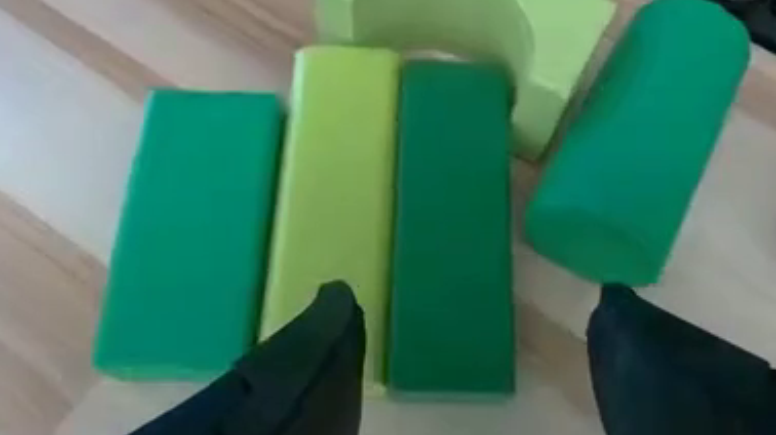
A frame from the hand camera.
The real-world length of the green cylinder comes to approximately 6.5 centimeters.
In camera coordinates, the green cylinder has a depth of 13.2 centimeters.
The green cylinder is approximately 2.8 centimeters in width.
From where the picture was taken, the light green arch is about 15.0 centimeters away.
